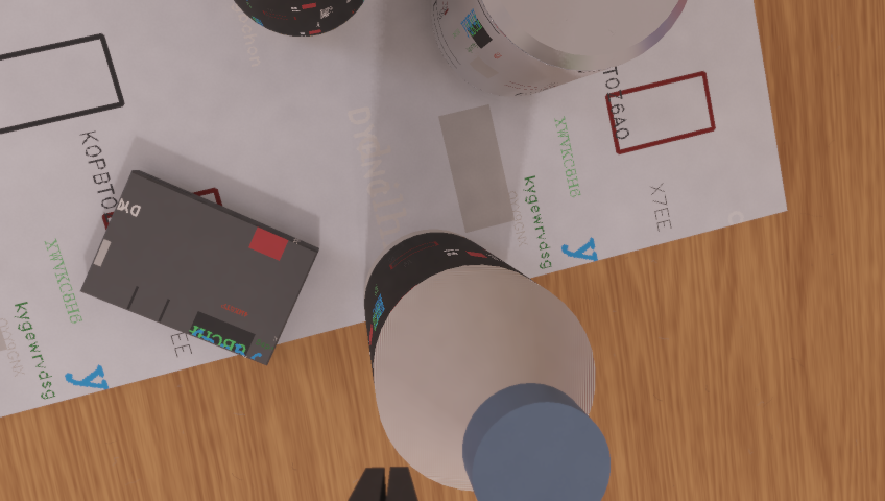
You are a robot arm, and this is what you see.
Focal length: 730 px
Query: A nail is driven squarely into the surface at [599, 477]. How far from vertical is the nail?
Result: 0 degrees
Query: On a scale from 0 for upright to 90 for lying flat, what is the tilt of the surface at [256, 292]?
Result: 90 degrees
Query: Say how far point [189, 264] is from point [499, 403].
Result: 201 millimetres
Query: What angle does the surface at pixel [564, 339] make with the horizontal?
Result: 63 degrees
